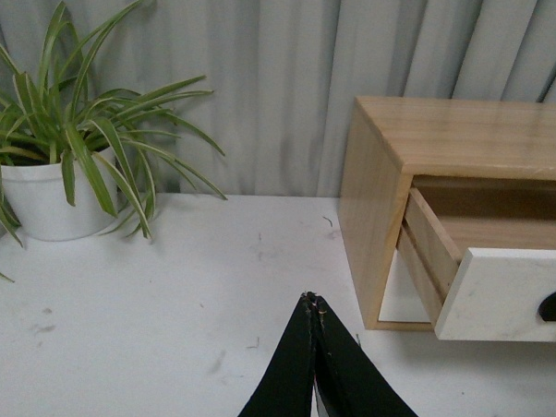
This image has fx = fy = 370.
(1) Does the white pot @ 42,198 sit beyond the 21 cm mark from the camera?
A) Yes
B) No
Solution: A
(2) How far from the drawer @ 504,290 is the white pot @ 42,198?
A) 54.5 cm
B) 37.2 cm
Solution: A
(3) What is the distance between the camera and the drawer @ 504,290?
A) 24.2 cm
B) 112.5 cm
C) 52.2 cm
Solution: A
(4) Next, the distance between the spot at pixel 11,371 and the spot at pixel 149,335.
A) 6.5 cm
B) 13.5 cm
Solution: B
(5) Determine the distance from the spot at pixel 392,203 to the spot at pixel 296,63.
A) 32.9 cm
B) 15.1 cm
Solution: A
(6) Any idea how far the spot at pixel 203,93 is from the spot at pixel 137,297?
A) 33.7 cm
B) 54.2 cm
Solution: A
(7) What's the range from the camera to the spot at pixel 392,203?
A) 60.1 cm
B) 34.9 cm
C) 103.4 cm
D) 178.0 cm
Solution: B
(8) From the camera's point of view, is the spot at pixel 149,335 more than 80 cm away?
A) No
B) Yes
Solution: A
